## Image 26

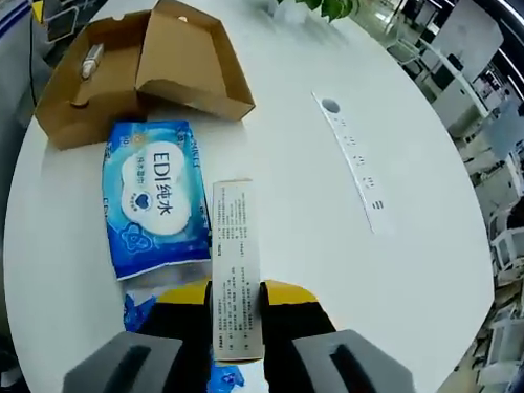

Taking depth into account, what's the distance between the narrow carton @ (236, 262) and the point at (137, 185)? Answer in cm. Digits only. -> 15.3
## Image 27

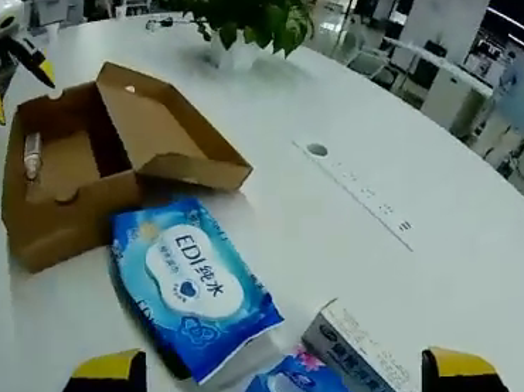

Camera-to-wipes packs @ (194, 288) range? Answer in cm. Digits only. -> 25.1
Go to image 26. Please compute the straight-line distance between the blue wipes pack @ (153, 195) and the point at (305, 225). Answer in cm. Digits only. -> 19.0
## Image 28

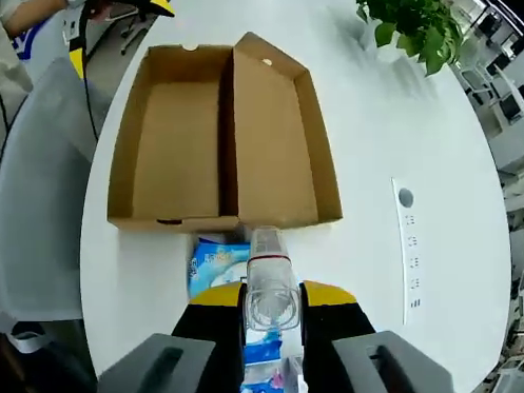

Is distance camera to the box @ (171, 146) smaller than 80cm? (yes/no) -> Yes.
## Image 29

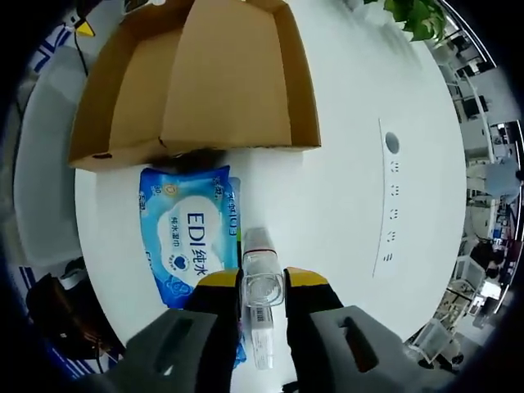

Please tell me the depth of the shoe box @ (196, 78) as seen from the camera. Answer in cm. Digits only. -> 13.3
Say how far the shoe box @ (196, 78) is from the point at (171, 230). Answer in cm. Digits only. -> 15.9
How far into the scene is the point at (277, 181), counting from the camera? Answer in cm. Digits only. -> 21.7
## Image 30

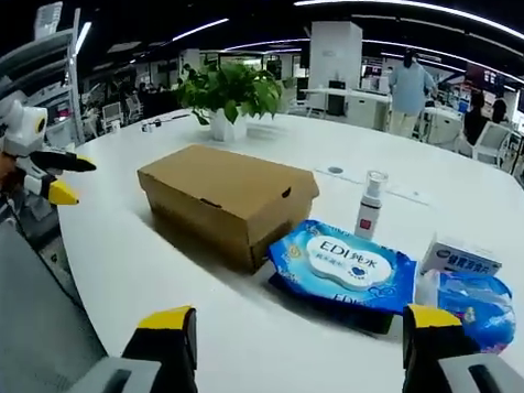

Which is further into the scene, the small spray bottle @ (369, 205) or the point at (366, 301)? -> small spray bottle @ (369, 205)
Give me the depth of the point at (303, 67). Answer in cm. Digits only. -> 545.0
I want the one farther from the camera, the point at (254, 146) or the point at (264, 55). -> point at (264, 55)
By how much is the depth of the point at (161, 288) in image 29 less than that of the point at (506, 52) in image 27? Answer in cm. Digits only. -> 380.2
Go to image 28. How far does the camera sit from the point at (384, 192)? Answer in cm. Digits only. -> 36.7
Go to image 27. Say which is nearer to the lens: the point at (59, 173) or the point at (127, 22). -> point at (59, 173)
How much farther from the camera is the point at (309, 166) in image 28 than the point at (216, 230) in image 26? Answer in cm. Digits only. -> 21.4
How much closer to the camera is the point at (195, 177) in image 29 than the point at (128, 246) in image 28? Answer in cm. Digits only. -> 12.5
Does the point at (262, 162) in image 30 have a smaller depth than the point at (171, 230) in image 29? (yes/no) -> No.
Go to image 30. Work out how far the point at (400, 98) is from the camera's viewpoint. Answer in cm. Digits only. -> 216.3
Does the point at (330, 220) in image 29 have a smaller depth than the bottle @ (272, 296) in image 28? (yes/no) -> No.
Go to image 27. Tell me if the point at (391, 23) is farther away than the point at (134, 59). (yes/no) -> Yes.
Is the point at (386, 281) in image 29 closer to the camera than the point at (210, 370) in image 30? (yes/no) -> No.
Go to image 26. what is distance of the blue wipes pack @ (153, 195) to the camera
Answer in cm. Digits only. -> 20.9
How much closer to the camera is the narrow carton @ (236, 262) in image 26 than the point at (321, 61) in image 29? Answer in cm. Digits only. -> 9.9
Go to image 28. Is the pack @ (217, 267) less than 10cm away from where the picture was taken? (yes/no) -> No.
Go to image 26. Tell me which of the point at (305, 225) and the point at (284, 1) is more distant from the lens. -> point at (284, 1)
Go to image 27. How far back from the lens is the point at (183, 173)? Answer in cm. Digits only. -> 31.6
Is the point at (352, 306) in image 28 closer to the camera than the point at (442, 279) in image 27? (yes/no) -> Yes.
